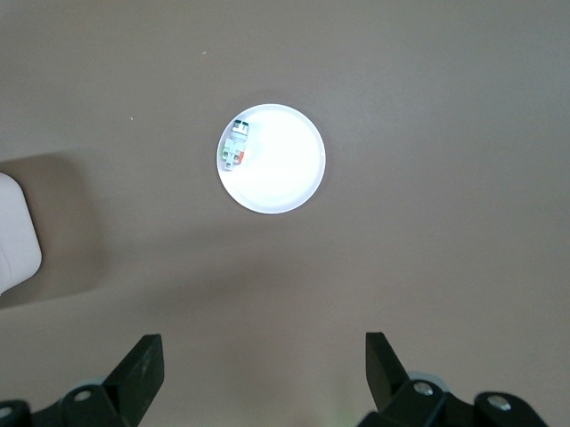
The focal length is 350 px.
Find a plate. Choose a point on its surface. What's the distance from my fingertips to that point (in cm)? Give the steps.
Where the fingertips would meet: at (264, 340), depth: about 16.4 cm
Plate: at (278, 175), depth: about 60.6 cm
Ahead = object depth - fingertip depth = 60.6 - 16.4 = 44.2 cm
Right of the fingertips: about -0.4 cm
Down from the fingertips: about -12.8 cm
Distance = sqrt(ahead^2 + right^2 + down^2) = sqrt(44.2^2 + (-0.4)^2 + (-12.8)^2) = 46.0 cm
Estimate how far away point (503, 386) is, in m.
0.666
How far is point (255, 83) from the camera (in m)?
0.587
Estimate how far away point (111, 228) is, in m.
0.620
